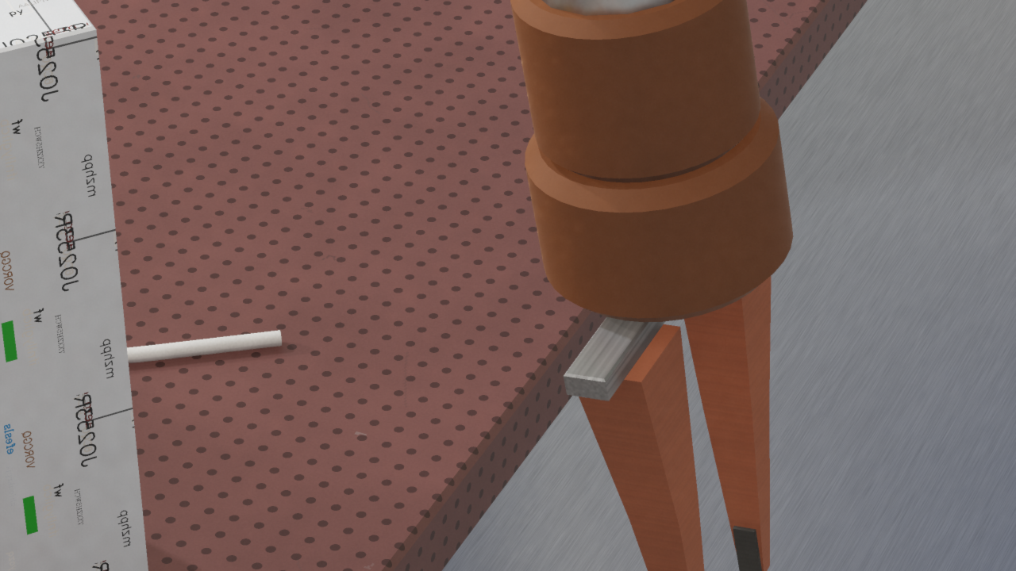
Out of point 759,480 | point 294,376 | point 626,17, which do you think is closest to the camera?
point 626,17

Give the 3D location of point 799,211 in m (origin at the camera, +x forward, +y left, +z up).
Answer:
(2.508, -0.223, 0.057)

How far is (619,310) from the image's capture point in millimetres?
724

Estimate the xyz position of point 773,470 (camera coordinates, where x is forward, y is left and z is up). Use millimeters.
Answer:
(2243, -181, -127)

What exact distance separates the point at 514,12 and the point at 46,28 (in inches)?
6.48

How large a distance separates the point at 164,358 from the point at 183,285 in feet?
0.143

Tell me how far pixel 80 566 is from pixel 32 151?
136 mm

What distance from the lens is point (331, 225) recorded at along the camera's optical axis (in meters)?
1.113

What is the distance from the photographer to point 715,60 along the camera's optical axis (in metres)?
0.698

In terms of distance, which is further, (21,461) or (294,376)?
(294,376)

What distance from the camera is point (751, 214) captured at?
71.7 cm

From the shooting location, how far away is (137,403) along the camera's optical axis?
1030 millimetres

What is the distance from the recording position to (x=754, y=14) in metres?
1.227

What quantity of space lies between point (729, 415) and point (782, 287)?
1.641 metres

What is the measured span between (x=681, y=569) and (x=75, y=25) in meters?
0.206

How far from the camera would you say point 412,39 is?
1215 millimetres

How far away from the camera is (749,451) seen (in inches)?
31.25

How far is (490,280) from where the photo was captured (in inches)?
42.69

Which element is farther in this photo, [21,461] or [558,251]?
[21,461]

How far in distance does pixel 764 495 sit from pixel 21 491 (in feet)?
0.690

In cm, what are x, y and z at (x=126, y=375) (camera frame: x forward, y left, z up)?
(88.2, 10.2, -2.4)

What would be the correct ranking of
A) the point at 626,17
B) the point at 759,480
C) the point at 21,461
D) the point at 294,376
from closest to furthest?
1. the point at 626,17
2. the point at 759,480
3. the point at 21,461
4. the point at 294,376

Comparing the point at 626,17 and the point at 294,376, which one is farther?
the point at 294,376
